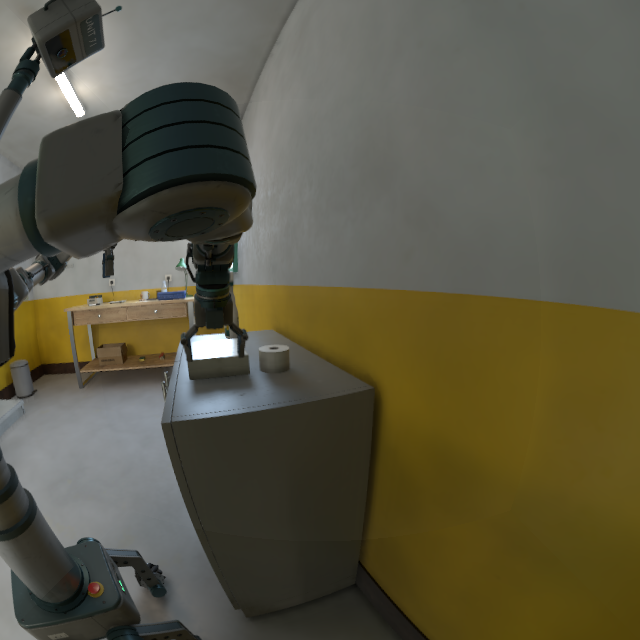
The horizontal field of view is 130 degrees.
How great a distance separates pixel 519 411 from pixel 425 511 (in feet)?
0.992

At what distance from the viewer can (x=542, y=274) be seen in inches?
9.94

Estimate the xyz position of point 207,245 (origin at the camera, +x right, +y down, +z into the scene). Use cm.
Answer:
(-12.4, -8.2, 28.5)

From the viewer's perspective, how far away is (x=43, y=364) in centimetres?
241.6

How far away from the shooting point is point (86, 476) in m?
1.044

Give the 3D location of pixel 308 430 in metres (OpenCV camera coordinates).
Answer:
(-0.022, 0.214, 0.517)

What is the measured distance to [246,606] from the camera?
1.680 feet

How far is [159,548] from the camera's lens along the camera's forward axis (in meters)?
0.748

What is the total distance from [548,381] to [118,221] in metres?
0.420

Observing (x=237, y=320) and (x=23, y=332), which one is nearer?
(x=237, y=320)

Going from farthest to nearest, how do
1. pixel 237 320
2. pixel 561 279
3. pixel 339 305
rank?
pixel 237 320 → pixel 339 305 → pixel 561 279

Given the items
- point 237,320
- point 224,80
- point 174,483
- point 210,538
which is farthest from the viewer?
point 224,80

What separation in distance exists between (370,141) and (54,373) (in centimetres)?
427.5

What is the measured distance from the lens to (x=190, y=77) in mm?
1362

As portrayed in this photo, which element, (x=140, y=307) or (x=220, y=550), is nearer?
(x=220, y=550)

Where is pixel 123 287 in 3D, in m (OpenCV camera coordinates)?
(-2.421, -0.400, 2.873)

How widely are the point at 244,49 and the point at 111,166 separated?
2024mm

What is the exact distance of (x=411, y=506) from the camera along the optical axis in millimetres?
474

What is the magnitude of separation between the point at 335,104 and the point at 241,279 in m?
1.642

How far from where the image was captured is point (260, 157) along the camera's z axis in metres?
1.428

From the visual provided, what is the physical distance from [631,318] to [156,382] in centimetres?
332.3

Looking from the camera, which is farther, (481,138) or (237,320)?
(237,320)

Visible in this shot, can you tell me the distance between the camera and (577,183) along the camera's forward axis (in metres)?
0.188
